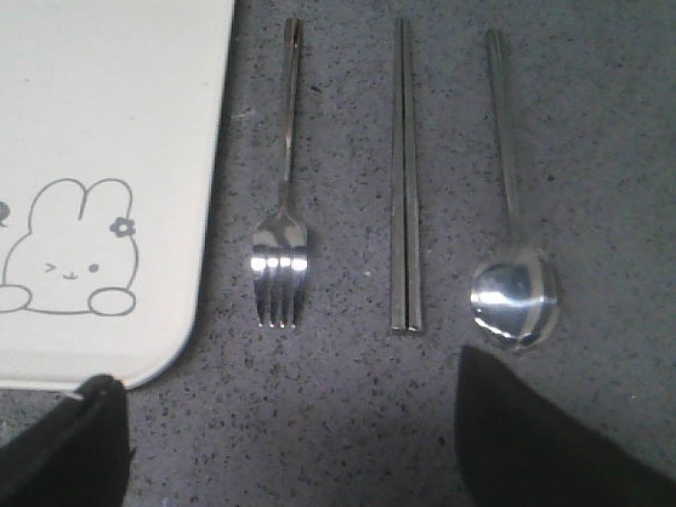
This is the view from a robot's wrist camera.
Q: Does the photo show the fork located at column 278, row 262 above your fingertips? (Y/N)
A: Y.
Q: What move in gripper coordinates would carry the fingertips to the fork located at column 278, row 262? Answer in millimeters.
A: 7 left / 29 down / 153 forward
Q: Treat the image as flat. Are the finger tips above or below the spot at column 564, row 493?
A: Above.
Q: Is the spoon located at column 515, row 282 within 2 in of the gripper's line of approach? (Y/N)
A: N.
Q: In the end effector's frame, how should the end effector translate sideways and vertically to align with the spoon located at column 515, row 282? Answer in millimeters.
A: 97 right / 35 down
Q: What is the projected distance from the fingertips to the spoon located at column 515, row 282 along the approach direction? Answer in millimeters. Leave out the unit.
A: 144
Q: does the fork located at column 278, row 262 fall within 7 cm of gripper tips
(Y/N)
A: N.
